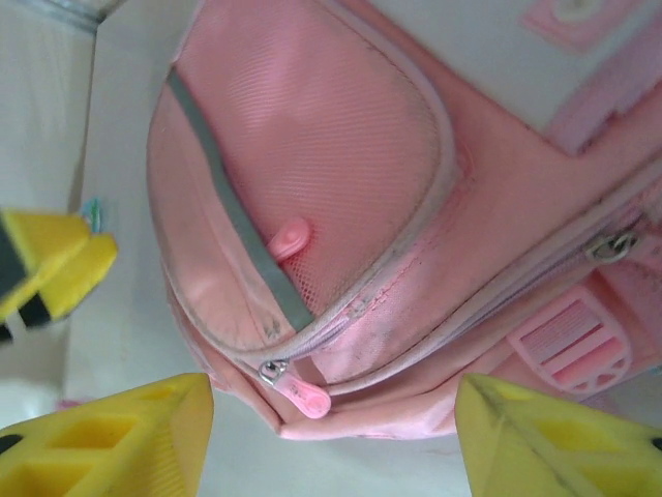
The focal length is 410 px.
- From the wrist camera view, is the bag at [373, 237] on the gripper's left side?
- Nope
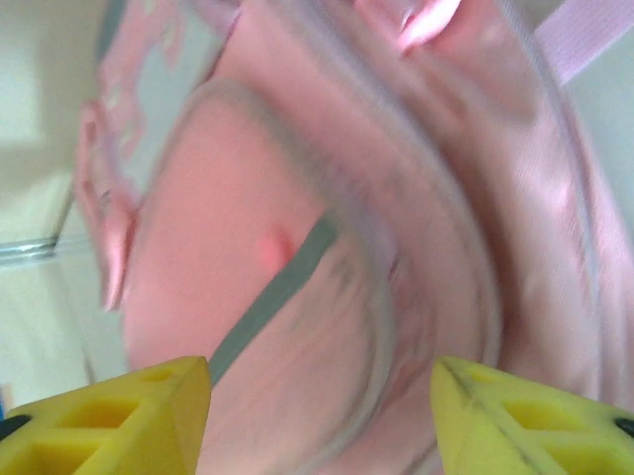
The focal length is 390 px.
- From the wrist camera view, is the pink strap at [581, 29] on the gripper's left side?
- Nope
